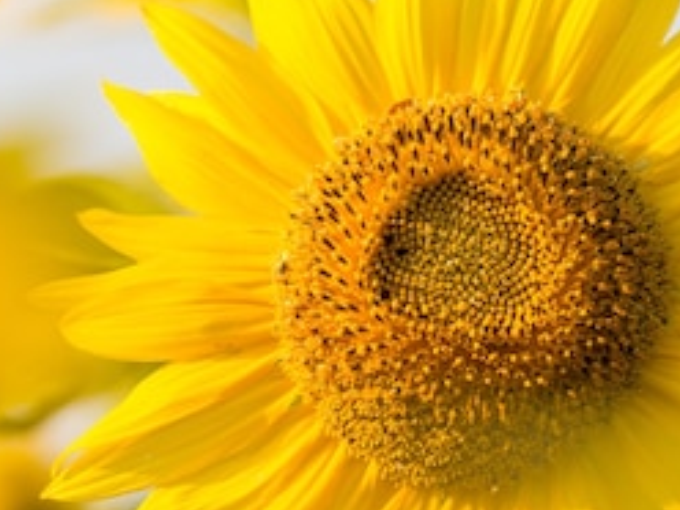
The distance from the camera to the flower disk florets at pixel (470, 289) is 636 millimeters.
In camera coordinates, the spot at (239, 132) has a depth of 635 millimeters.
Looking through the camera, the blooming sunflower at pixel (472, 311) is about 631 millimeters away.
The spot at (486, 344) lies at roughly 628 millimeters from the camera.
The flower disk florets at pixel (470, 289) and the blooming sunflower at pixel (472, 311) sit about 6 millimeters from each other.
